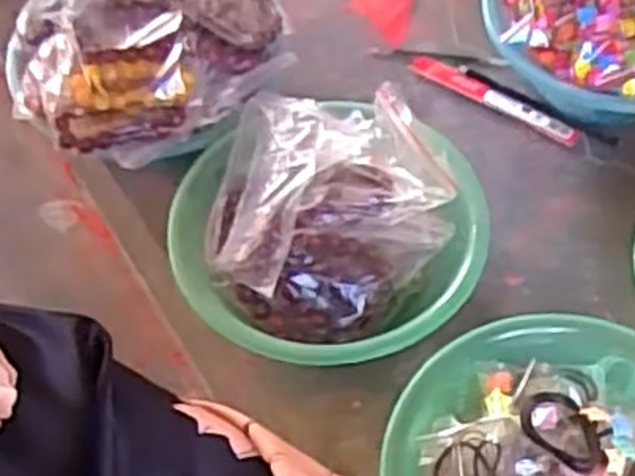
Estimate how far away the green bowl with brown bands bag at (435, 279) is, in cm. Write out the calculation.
Edge pixels: (165, 244), (490, 244)
Actual size: about 25.4 cm
Apparent size = 490 - 165 = 325 px
Focal length: about 950 px
Depth = focal length * actual size / apparent size = 950 * 25.4 / 325 = 74.2 cm
